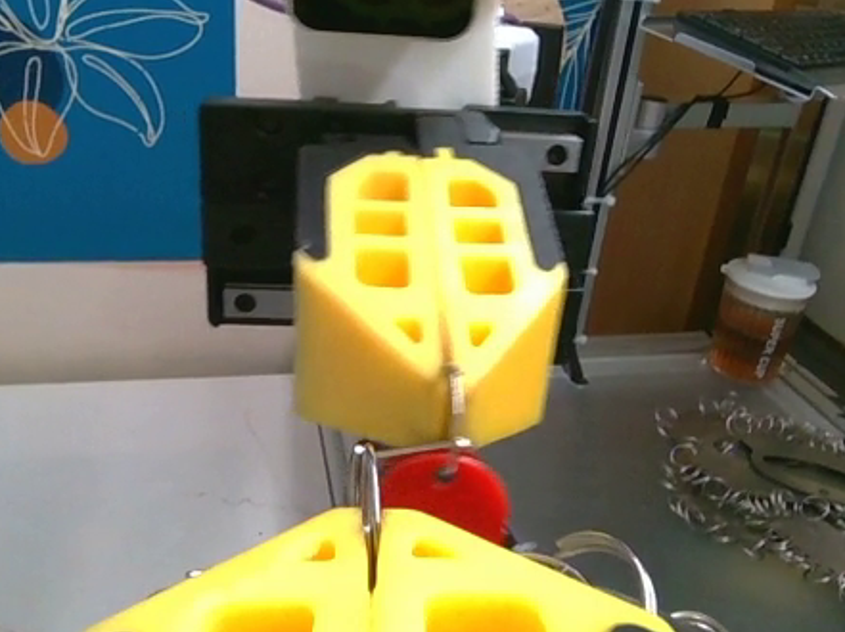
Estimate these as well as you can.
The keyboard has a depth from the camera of 26 inches.
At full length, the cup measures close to 6 inches.
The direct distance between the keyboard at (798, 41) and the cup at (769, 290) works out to 11 inches.
